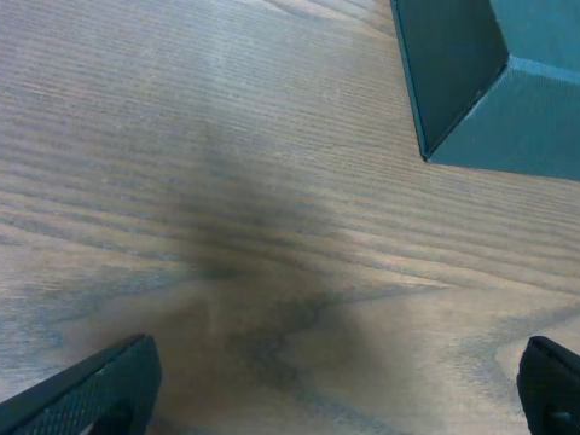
> For the fingers to point straight at the dark teal matte cardboard box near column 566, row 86, how much horizontal and vertical travel is needed? No need to be exact. Use a full sentence.
You point straight at the dark teal matte cardboard box after moving 4 inches to the right and 2 inches up.
> In the approach direction, what's the distance between the fingertips and the dark teal matte cardboard box? No need to be exact. Use a full sentence.
The along-axis distance from the fingertips to the dark teal matte cardboard box works out to 5 inches.
